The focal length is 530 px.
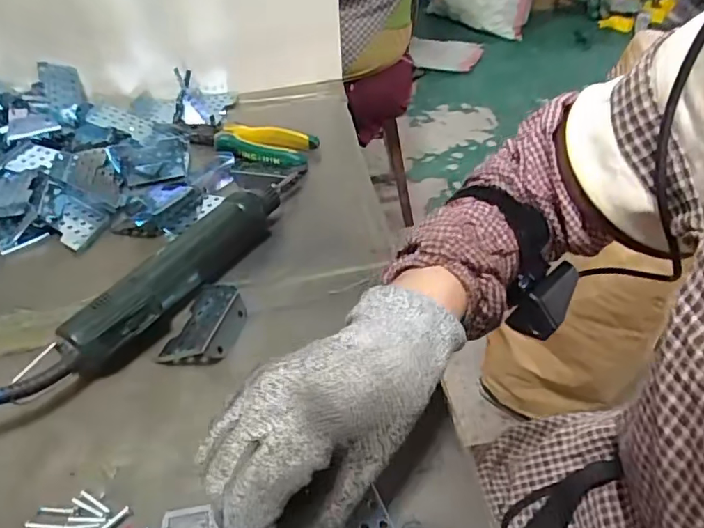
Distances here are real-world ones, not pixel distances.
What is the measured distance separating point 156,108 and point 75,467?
45.9cm

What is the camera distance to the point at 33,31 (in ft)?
1.88

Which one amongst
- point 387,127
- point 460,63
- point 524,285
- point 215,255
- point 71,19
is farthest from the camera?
point 460,63

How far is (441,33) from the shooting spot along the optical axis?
2.42m

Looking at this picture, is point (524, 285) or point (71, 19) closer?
point (524, 285)

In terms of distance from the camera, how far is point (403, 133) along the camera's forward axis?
6.559 ft

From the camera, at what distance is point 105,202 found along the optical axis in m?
0.49

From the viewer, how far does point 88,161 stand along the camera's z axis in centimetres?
52.5

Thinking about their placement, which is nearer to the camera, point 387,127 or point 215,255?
point 215,255

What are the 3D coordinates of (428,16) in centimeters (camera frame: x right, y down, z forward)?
(35.0, -114.9, 249.4)

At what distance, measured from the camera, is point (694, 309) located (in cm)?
27.5

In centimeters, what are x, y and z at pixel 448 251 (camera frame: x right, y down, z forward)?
(5.6, -0.8, 31.9)

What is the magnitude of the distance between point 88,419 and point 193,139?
1.116 feet

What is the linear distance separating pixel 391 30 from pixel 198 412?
43.06 inches

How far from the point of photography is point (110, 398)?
13.60 inches

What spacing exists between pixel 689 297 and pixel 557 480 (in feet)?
0.85

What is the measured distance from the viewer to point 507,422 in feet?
3.84

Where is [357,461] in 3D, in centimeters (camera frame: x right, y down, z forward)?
(0.2, 8.9, 24.1)

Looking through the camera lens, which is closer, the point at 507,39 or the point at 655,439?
the point at 655,439

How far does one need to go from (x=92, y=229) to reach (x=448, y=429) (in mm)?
355

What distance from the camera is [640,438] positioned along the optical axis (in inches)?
12.52

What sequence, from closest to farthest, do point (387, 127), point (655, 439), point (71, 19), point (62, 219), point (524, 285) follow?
point (655, 439), point (524, 285), point (62, 219), point (71, 19), point (387, 127)

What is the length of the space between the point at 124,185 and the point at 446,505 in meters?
0.42
